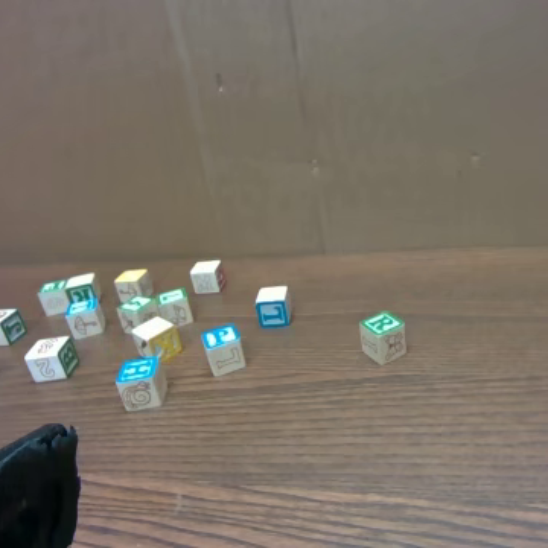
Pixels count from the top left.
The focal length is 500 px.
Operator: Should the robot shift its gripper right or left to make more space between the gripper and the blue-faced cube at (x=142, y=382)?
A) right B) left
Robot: A
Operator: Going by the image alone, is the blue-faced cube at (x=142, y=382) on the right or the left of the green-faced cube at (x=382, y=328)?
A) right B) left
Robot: B
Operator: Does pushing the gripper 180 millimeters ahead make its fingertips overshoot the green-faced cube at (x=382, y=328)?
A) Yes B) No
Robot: B
